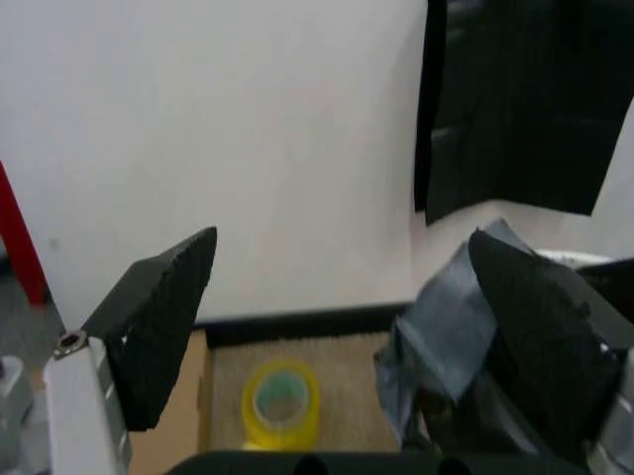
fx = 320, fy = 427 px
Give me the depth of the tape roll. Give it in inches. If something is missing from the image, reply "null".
21.0 inches
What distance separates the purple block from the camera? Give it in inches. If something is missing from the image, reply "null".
null
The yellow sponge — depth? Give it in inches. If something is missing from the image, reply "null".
null
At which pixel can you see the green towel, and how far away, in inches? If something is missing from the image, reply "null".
null
